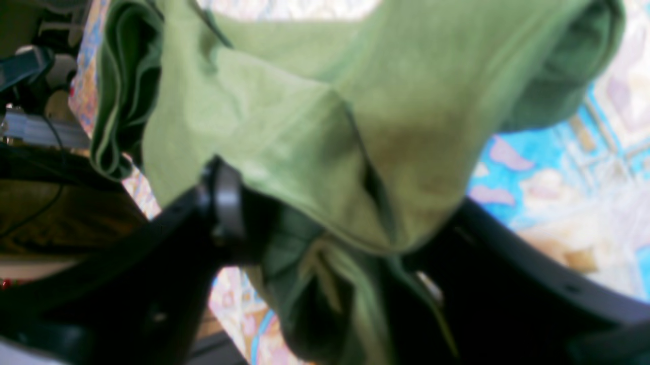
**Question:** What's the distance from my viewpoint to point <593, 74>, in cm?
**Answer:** It's about 7.7 cm away.

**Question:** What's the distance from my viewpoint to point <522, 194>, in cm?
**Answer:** 9.3 cm or so.

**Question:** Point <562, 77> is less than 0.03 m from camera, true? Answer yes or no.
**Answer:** no

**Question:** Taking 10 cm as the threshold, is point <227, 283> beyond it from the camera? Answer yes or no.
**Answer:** yes

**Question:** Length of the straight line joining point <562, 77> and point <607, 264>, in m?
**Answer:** Roughly 0.055 m.

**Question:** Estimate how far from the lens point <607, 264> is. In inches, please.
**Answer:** About 3.1 in.

